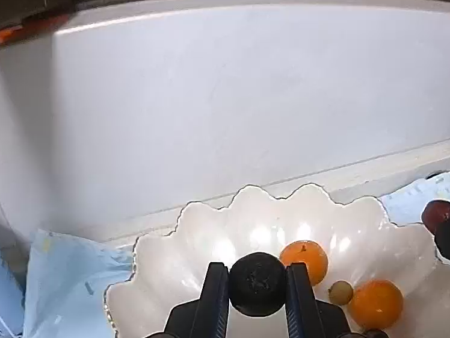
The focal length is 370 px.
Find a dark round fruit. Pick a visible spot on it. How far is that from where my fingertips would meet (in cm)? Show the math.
Where the fingertips would meet: at (255, 275), depth ~ 13.1 cm
Dark round fruit: at (258, 276), depth ~ 11.9 cm
Ahead = object depth - fingertip depth = 11.9 - 13.1 = -1.2 cm
Right of the fingertips ~ 0.1 cm
Down from the fingertips ~ -0.3 cm
Straight-line distance = sqrt(ahead**2 + right**2 + down**2) = sqrt((-1.2)**2 + 0.1**2 + (-0.3)**2) = 1.2 cm
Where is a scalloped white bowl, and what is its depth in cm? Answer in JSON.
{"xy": [435, 331], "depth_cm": 25.4}
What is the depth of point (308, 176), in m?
0.411
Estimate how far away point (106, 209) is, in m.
0.329
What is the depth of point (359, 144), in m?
0.419
